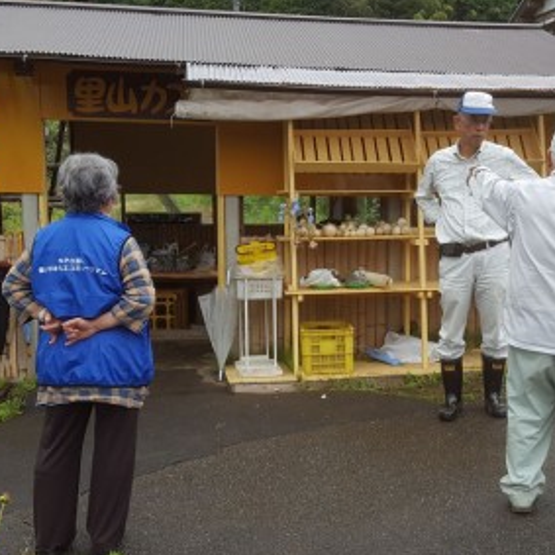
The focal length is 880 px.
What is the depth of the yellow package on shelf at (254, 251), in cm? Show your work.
Endpoints: (236, 254), (276, 249)
Real span ≈ 35.4 cm
Apparent span = √((276 − 236)² + (254 − 249)²) = 40 px
Distance = focal length × real span / apparent span = 880 × 35.4 / 40 = 778.8 cm
